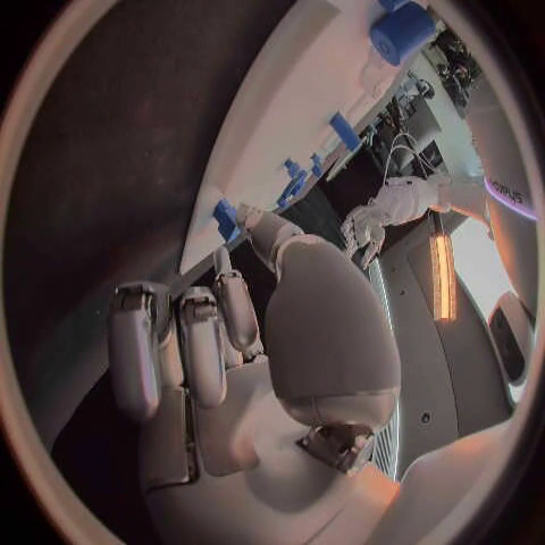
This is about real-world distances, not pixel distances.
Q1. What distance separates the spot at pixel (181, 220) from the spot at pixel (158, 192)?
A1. 3.7 centimetres

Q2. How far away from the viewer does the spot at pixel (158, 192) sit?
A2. 6.9 centimetres

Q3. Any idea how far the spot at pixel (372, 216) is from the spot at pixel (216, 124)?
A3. 40.8 centimetres

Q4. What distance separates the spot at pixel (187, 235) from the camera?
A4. 12.3 centimetres

